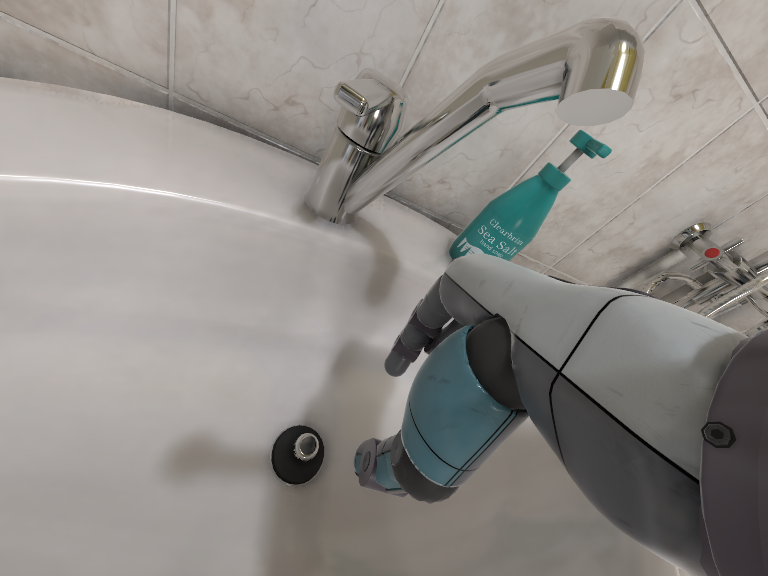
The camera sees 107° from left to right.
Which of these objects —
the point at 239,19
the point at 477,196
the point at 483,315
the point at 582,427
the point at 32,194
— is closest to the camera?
the point at 582,427

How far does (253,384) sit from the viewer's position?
0.261m

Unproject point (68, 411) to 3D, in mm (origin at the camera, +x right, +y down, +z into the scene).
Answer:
(-201, 79, 182)

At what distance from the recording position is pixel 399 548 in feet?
0.749

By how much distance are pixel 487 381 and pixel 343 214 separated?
22.7 cm

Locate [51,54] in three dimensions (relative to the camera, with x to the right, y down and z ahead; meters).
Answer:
(-0.294, -0.207, 0.253)

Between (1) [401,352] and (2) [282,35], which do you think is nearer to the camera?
(1) [401,352]

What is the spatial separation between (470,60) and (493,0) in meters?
0.044

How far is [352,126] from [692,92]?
0.409m

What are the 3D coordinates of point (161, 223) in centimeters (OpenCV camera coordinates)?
(-16.5, -4.8, 21.2)

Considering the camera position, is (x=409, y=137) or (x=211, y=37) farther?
(x=211, y=37)

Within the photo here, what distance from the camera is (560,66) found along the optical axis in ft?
0.405

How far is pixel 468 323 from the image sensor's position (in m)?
0.126

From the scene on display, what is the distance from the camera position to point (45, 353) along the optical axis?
0.183 metres

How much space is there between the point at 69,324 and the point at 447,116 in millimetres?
283

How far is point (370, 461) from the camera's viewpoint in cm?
14.6

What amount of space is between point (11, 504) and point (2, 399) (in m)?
0.057

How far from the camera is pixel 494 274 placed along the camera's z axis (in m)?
0.112

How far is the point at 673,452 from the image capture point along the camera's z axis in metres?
0.050

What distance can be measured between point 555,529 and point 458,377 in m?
0.265

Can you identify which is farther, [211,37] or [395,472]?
[211,37]

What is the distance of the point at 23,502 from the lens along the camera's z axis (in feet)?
0.502

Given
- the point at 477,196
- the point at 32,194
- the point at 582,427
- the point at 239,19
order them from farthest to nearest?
the point at 477,196
the point at 239,19
the point at 32,194
the point at 582,427
